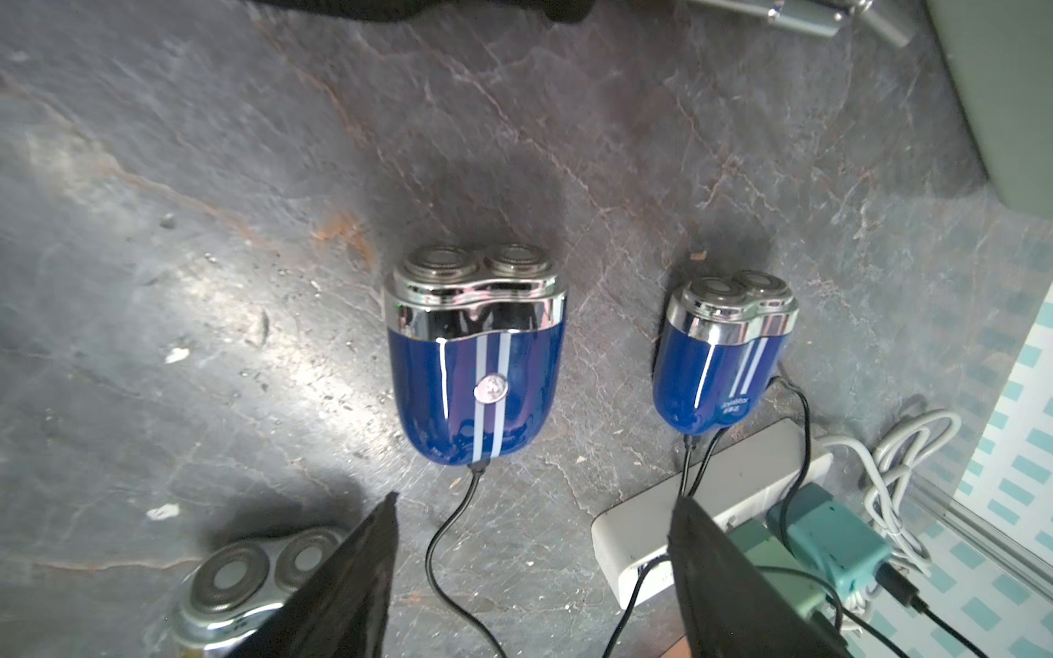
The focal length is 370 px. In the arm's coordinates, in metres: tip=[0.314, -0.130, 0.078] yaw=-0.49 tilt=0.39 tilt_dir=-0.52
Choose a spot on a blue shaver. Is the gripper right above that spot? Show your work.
Blue shaver: pixel (476, 363)
Spot straight below the gripper: (495, 441)
Offset right in the image ≈ -0.004 m
Offset up in the image ≈ 0.029 m
Image right, in the arm's axes = (cos(yaw), sin(yaw)) = (cos(-0.49), sin(-0.49)) = (0.882, -0.471)
Image up, in the arm's axes = (-sin(yaw), cos(yaw)) = (0.471, 0.882)
Move = offset right × image right + offset up × image up = -0.004 × (0.882, -0.471) + 0.029 × (0.471, 0.882) = (0.010, 0.027) m
Goal = tip + move = (0.314, -0.130) + (0.010, 0.027) = (0.324, -0.103) m
Length of the move = √(0.010² + 0.027²) = 0.029 m
Lined up (within 0.02 m)? 0.029 ≥ 0.02, so no
